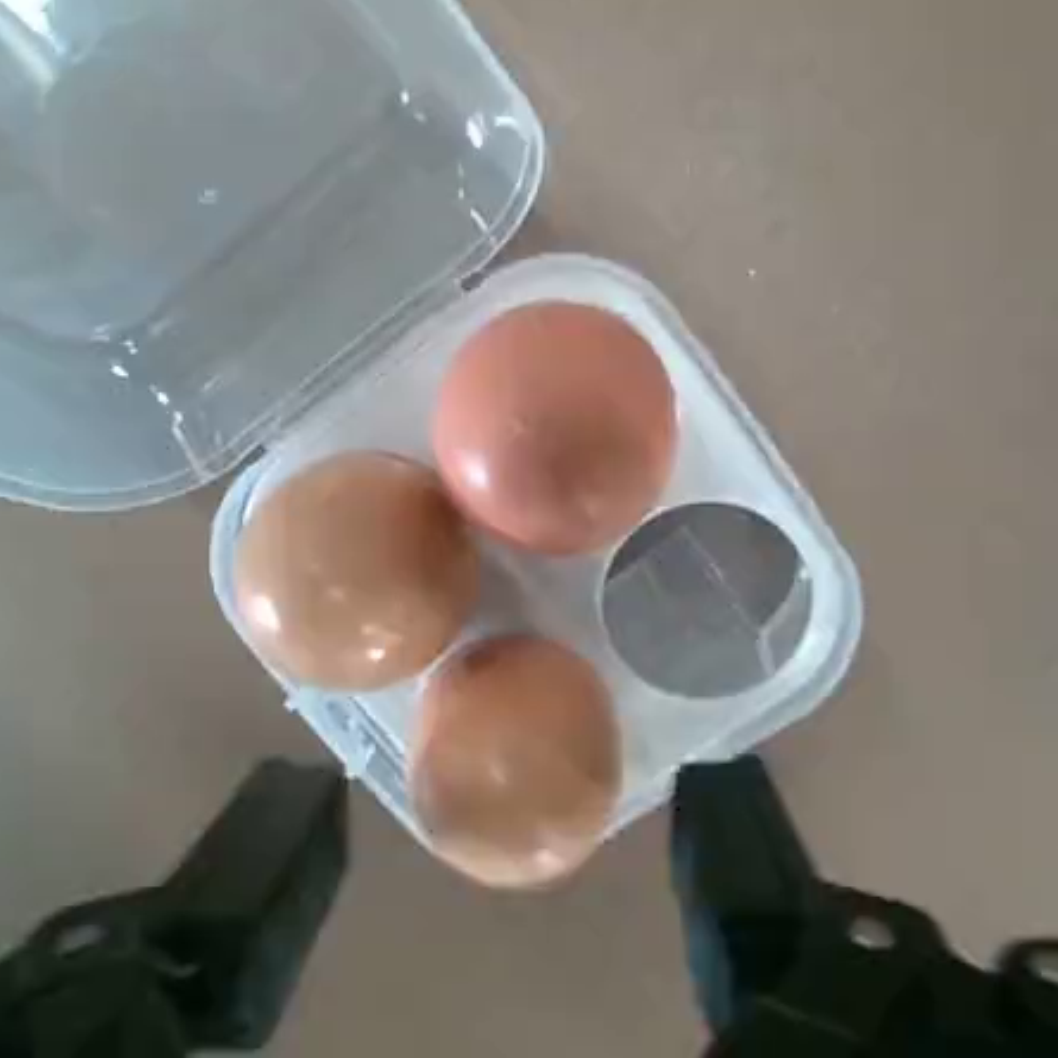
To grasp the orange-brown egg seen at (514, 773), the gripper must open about 37 mm.
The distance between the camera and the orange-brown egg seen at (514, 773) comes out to 155 mm.
